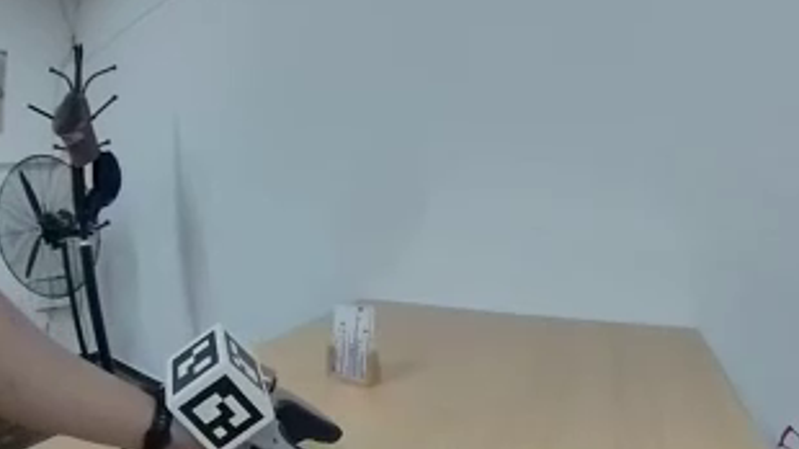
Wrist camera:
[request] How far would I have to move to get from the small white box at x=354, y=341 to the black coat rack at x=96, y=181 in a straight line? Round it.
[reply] About 54 inches.
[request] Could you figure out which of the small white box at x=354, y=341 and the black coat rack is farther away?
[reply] The black coat rack.
